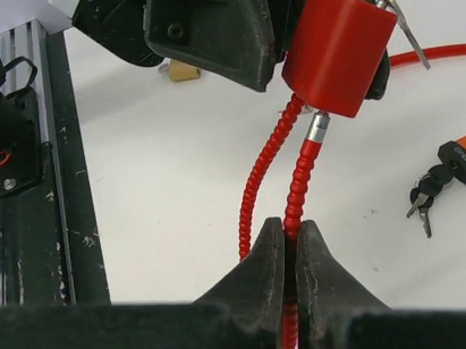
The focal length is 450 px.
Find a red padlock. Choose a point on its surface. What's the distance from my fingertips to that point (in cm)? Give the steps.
Where the fingertips would meet: at (293, 230), depth ≈ 14.9 cm
Red padlock: at (342, 34), depth ≈ 11.6 cm
Ahead = object depth - fingertip depth = 11.6 - 14.9 = -3.3 cm
Right of the fingertips ≈ 1.3 cm
Down from the fingertips ≈ -5.5 cm
Total distance = sqrt(ahead^2 + right^2 + down^2) = sqrt((-3.3)^2 + 1.3^2 + (-5.5)^2) = 6.5 cm
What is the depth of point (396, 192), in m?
0.442
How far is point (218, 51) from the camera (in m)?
0.147
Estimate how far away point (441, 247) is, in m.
0.400
